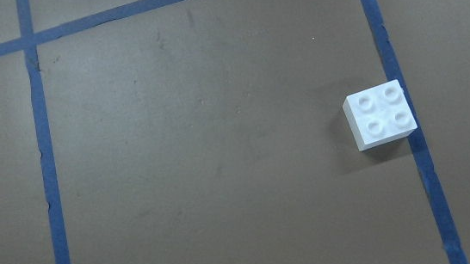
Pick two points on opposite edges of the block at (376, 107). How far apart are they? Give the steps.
Real span ~ 3.4 cm
Edge pixels: (370, 88), (388, 141)
Apparent span = sqrt((388 - 370)**2 + (141 - 88)**2) = 56 px
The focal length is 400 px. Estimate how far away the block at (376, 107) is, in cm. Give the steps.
Depth = focal length * real span / apparent span = 400 * 3.4 / 56 = 24.3 cm
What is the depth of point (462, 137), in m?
0.247
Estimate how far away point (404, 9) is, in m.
0.265
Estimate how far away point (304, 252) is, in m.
0.247
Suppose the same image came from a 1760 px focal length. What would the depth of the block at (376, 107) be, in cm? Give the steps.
Depth = focal length * real span / apparent span = 1760 * 3.4 / 56 = 106.9 cm
